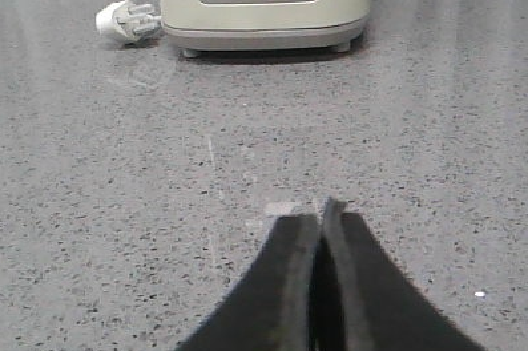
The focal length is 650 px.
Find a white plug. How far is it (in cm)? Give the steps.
Location: (125, 21)
Endpoints: (128, 0), (128, 43)
Span in the image = 43 − 0 = 43 px
Actual span ≈ 3.3 cm
Distance = focal length × actual span / span in the image = 650 × 3.3 / 43 = 49.9 cm
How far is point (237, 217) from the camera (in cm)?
27.8
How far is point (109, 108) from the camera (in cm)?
39.1
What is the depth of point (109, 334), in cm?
21.7
